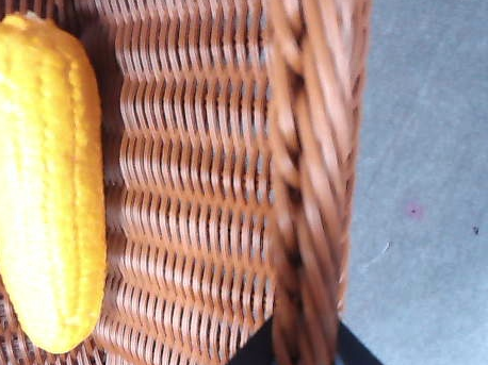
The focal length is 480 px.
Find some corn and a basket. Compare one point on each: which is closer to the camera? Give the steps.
Corn: at (39, 180), depth ~ 18.5 cm
Basket: at (311, 189), depth ~ 9.3 cm
Depths: 9.3 < 18.5
Closer: basket
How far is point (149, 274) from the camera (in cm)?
20.4
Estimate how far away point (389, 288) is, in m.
0.295
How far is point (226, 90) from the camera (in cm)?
16.9
